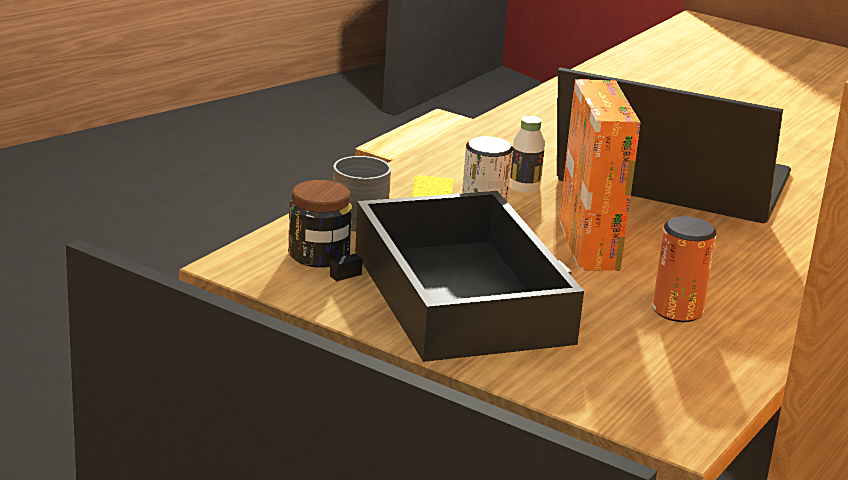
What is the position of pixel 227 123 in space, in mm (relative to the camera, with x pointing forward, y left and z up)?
(4782, 626, 371)

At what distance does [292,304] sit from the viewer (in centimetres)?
189.3

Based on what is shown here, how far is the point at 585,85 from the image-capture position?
205.6 centimetres

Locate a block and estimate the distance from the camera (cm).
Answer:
[346,267], 195.7 cm

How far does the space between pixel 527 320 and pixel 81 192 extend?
105.48 inches

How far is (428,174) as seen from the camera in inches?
90.29

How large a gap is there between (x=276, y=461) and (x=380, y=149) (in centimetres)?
236.5

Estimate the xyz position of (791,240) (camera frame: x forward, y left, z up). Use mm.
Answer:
(2161, -529, -1)

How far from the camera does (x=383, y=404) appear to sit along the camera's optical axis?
5.172ft

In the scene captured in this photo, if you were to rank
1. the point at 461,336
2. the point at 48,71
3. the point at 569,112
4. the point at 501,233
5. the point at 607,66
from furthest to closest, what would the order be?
the point at 48,71 > the point at 607,66 > the point at 569,112 > the point at 501,233 > the point at 461,336

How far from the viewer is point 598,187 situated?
197.9 centimetres

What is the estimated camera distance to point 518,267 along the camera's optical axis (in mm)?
1986

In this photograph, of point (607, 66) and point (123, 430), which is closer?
point (123, 430)

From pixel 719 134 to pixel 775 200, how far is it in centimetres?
19.2

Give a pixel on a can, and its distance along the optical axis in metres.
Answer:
[684,269], 1.879 metres

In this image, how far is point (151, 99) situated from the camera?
478.8 centimetres

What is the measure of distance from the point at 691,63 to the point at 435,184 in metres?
0.860

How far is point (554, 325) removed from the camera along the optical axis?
1822 mm

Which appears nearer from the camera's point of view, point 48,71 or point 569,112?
point 569,112
